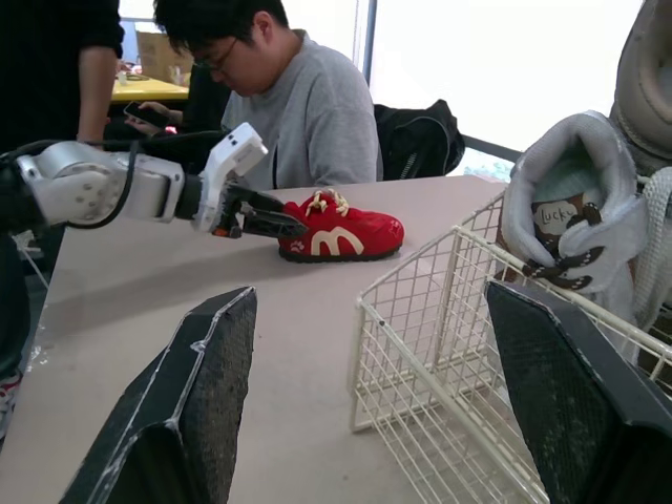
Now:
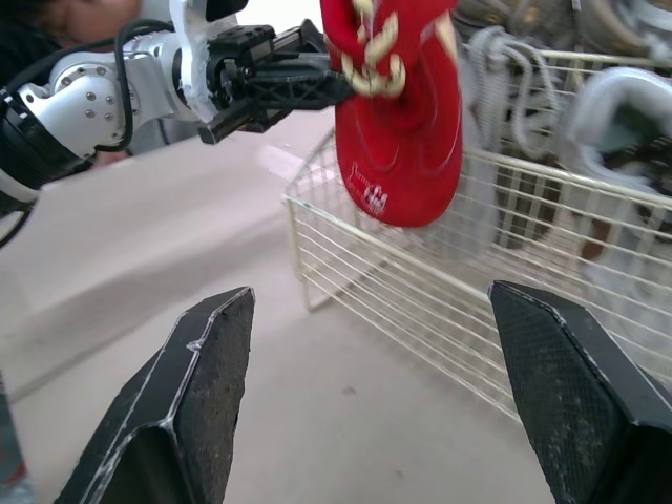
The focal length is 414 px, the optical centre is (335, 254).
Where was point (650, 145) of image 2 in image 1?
out of view
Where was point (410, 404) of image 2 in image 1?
out of view
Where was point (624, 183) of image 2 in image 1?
out of view
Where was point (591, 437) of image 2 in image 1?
on the gripper
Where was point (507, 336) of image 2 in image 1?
on the gripper
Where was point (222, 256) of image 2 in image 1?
[279, 329]
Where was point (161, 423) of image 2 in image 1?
on the gripper
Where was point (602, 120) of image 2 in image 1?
out of view
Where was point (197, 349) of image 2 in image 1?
on the gripper
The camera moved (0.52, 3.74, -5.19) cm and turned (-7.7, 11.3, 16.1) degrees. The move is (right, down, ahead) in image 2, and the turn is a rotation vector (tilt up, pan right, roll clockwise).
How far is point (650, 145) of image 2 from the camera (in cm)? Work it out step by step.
In image 1: out of view, so can't triangulate
Estimated depth ≈ 17.7 cm
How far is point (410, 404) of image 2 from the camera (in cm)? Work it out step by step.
In image 1: out of view, so can't triangulate
Estimated depth ≈ 26.7 cm
